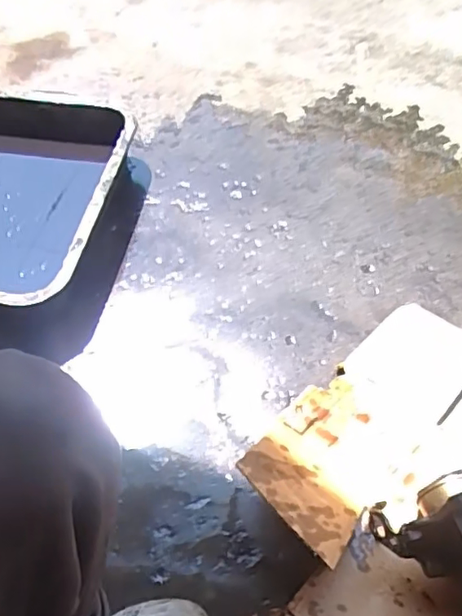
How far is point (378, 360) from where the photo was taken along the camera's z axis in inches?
32.69

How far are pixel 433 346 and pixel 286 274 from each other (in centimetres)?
25.9

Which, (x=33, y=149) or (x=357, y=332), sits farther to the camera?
(x=33, y=149)

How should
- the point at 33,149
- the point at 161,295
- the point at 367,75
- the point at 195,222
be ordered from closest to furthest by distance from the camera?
the point at 161,295
the point at 195,222
the point at 33,149
the point at 367,75

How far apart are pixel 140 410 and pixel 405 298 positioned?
45.4 centimetres

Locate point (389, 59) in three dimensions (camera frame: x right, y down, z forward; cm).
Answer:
(38.8, -60.6, 151.7)

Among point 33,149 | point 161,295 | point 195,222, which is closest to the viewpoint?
point 161,295

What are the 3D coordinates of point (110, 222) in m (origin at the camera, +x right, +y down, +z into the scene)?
(-0.220, -0.153, 1.051)

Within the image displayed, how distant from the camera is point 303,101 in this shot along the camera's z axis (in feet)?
4.13

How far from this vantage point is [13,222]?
1.02 meters

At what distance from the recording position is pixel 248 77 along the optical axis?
52.53 inches

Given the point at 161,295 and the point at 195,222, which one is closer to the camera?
the point at 161,295

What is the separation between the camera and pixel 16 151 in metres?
1.20

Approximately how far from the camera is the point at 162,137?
1214 mm

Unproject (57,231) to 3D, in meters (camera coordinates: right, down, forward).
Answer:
(-0.311, -0.135, 1.025)

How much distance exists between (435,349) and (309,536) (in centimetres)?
38.2

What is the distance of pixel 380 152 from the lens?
46.11 inches

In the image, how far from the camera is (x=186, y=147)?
1.20 metres

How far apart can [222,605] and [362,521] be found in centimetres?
20.0

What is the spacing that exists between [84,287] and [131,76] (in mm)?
615

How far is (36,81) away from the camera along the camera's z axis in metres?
1.42

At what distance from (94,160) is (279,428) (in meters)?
0.73

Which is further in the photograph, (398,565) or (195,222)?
(195,222)
